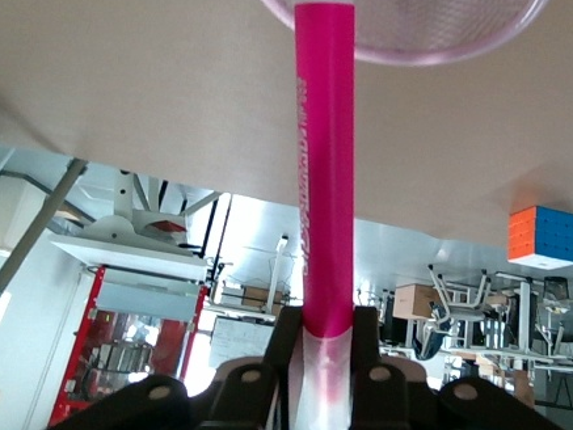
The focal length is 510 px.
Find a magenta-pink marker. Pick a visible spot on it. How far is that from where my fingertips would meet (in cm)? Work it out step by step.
Where the fingertips would meet: at (327, 335), depth ≈ 16.4 cm
Magenta-pink marker: at (324, 12), depth ≈ 11.8 cm
Ahead = object depth − fingertip depth = 11.8 − 16.4 = -4.6 cm
Right of the fingertips ≈ 0.2 cm
Down from the fingertips ≈ -9.3 cm
Distance = √(ahead² + right² + down²) = √((-4.6)² + 0.2² + (-9.3)²) = 10.4 cm
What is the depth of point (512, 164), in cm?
48.4
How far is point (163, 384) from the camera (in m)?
0.111
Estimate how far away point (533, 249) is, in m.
0.571
